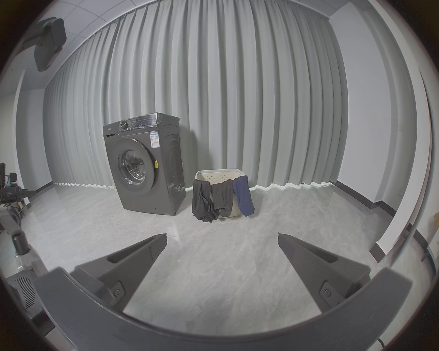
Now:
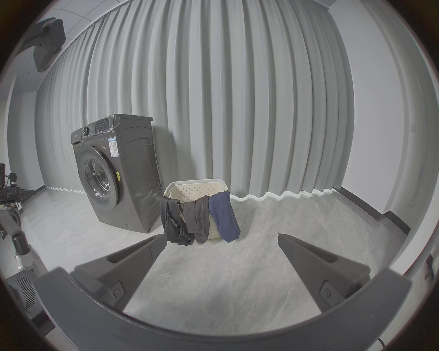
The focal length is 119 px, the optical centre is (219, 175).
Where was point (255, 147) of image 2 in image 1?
[263, 144]
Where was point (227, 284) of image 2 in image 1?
[248, 247]
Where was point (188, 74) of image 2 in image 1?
[207, 82]
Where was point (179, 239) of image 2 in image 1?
[207, 215]
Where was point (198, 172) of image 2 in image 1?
[215, 166]
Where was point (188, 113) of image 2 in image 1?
[208, 115]
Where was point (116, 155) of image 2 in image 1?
[157, 146]
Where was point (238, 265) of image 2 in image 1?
[254, 234]
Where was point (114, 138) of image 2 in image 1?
[156, 132]
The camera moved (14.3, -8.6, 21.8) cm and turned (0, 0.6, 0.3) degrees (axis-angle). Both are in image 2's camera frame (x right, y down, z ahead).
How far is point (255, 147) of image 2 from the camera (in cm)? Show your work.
Same point in image 1: (263, 144)
Lens distortion: small
With the camera's turn undone = (263, 144) rotated by (0, -0.6, -0.3) degrees = (261, 144)
Disparity in x = 261 - 255 = 6 px, too small to triangulate
Estimated depth ≈ 110.2 cm
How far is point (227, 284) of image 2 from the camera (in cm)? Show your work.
Same point in image 1: (248, 247)
Lens distortion: too large to triangulate
Estimated depth ≈ 47.5 cm
